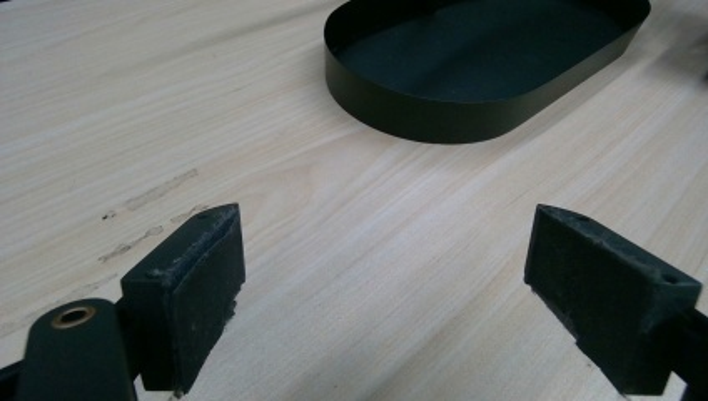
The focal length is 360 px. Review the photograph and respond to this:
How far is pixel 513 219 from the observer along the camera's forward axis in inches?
7.32

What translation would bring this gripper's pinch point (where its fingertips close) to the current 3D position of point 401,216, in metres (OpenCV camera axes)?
(0.015, 0.000, 0.072)

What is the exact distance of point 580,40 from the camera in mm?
302

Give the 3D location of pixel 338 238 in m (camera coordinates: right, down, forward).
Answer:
(-0.008, 0.018, 0.176)

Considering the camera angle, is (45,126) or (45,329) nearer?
(45,329)

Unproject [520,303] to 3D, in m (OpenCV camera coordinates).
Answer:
(0.072, 0.045, 0.157)

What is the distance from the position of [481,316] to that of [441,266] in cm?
2.7

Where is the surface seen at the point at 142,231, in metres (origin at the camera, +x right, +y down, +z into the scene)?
(-0.103, 0.015, 0.175)

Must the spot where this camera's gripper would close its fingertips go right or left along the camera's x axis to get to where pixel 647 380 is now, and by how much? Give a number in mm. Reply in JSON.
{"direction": "right", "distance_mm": 45}

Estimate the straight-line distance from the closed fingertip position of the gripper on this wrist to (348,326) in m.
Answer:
0.058

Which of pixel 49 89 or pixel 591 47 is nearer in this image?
pixel 49 89

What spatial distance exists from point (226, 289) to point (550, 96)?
0.236 m

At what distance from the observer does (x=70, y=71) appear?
10.26 inches

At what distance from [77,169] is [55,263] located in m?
0.061

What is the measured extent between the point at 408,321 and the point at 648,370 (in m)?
0.092

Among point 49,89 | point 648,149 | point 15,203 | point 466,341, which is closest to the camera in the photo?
point 466,341

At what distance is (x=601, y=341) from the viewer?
0.073 metres

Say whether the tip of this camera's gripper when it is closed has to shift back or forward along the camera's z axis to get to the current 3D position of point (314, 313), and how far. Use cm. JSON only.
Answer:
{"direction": "forward", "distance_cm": 3.9}

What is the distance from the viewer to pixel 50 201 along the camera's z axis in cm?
18.5

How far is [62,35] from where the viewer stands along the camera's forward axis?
291 millimetres

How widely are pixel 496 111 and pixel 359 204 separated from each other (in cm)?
9.6

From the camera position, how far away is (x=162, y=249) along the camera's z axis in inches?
2.80

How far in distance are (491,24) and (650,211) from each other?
20.6 cm

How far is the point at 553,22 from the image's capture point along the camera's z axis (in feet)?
1.057

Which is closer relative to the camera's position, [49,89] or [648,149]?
[648,149]

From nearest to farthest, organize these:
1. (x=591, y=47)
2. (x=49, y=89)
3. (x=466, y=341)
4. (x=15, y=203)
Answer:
1. (x=466, y=341)
2. (x=15, y=203)
3. (x=49, y=89)
4. (x=591, y=47)

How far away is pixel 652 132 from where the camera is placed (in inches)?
9.16
